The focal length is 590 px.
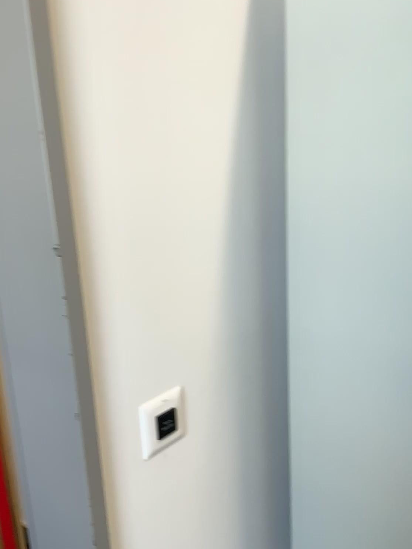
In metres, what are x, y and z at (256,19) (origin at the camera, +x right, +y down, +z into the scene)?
(0.08, -0.42, 0.99)

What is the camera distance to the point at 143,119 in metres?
0.82

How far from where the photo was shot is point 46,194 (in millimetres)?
702

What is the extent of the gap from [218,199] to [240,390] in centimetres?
36

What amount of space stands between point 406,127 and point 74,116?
46cm

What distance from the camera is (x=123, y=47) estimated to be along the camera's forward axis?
2.57ft

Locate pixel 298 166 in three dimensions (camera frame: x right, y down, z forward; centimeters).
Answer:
(15, -18, 99)

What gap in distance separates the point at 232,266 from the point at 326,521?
0.52 m

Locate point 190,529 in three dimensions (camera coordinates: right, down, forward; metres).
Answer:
(-0.03, 0.45, 1.02)

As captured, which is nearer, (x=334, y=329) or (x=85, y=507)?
(x=85, y=507)

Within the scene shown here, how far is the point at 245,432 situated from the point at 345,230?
0.43 meters

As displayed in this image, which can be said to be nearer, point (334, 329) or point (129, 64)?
point (129, 64)

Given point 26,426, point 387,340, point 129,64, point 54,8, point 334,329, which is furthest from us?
point 334,329

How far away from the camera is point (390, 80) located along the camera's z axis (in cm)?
85

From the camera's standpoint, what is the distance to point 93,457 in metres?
0.80

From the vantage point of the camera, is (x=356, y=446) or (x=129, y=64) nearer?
(x=129, y=64)

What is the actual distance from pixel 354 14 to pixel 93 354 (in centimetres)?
61

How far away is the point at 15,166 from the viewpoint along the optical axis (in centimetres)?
73

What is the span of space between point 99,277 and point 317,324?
0.42m

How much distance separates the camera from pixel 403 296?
903 millimetres

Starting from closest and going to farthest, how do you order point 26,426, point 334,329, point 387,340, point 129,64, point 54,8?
point 54,8, point 129,64, point 26,426, point 387,340, point 334,329

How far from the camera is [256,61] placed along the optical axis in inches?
39.7

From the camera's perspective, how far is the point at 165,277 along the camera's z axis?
0.90 meters
